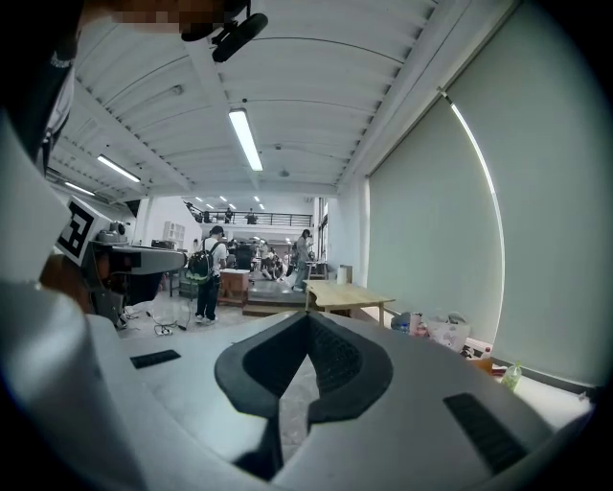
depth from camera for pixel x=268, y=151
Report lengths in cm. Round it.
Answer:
224
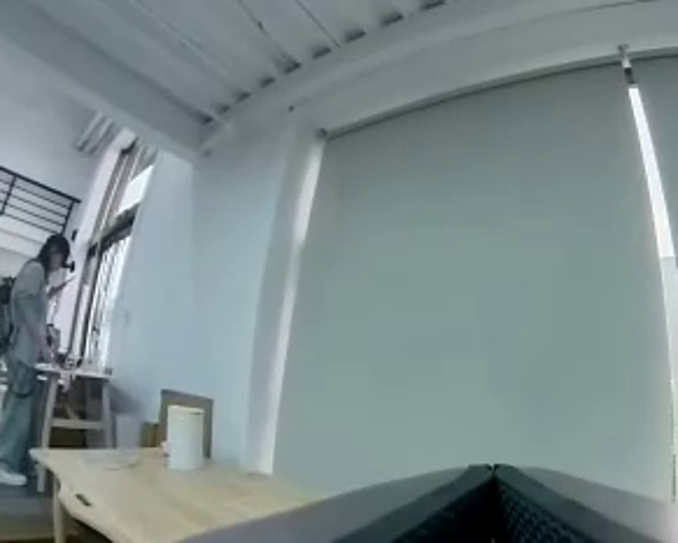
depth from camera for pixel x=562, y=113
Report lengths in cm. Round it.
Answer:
124
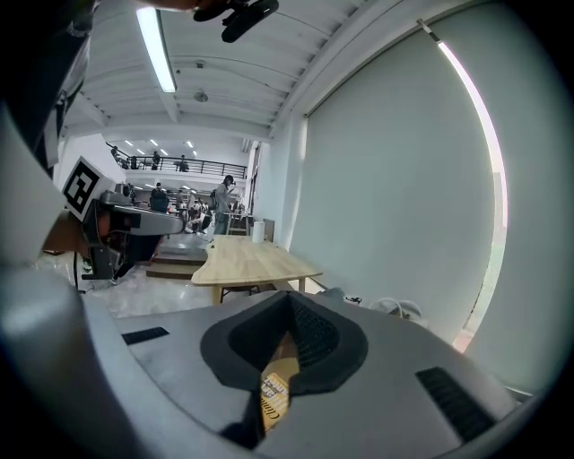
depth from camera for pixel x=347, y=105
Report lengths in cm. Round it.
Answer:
96
